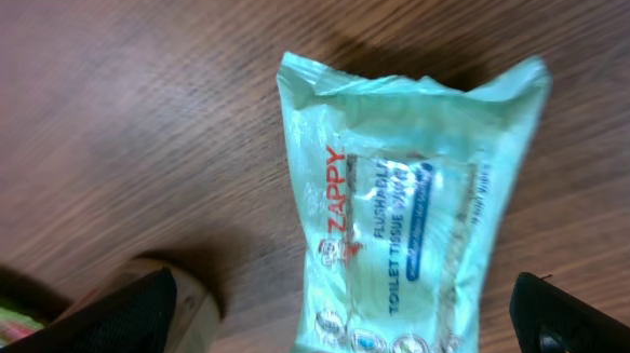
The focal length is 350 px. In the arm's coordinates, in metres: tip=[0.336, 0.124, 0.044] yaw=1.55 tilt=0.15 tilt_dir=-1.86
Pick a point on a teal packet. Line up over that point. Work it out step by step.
Teal packet: at (406, 146)
Where the gripper would land: (353, 232)
Offset right in the picture: about 0.015 m
Offset up in the picture: about 0.032 m
Picture right, in the arm's axes = (cos(yaw), sin(yaw)) = (cos(1.55), sin(1.55)) = (0.021, 1.000)
Picture up, in the arm's axes = (-sin(yaw), cos(yaw)) = (-1.000, 0.021)
Move = offset right * picture right + offset up * picture up = 0.015 * (0.021, 1.000) + 0.032 * (-1.000, 0.021) = (-0.032, 0.016) m
Goal = tip + move = (0.336, 0.124) + (-0.032, 0.016) = (0.304, 0.140) m
Distance to move = sqrt((-0.032)^2 + 0.016^2) = 0.036 m
Lined up to begin with (within 0.02 m)? 0.036 >= 0.02, so no
